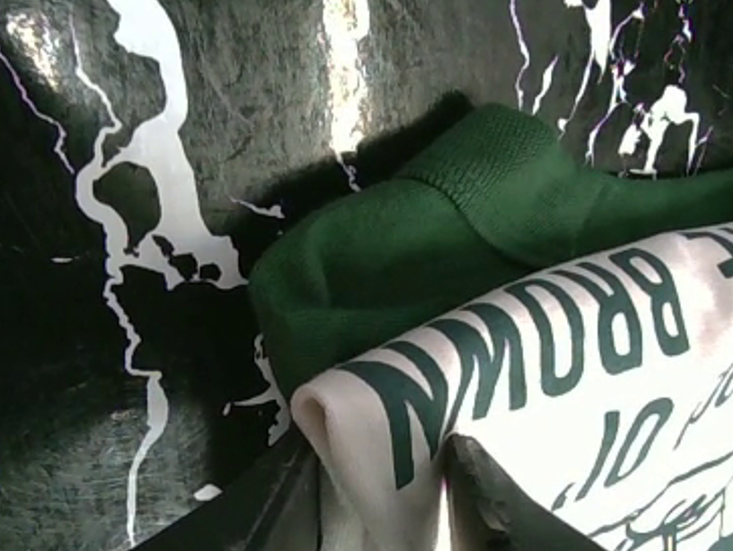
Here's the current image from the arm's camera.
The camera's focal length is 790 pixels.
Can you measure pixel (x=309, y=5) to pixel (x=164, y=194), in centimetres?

4.0

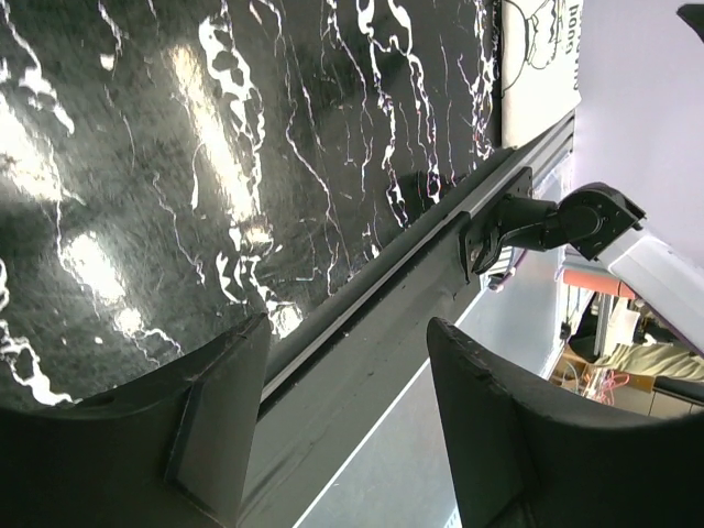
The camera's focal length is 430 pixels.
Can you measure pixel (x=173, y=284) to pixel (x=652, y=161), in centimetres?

76.7

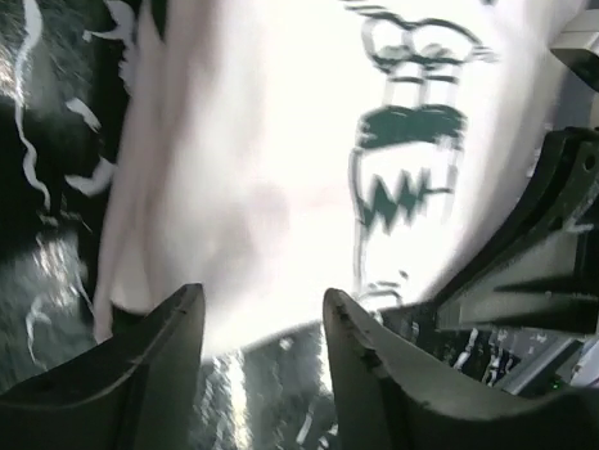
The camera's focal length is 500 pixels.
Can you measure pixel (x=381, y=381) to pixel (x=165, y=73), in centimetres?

10.7

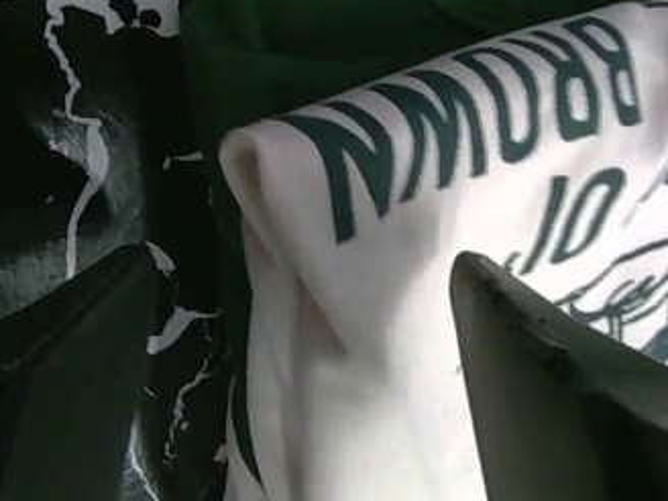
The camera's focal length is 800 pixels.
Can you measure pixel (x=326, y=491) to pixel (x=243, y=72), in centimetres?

8.7

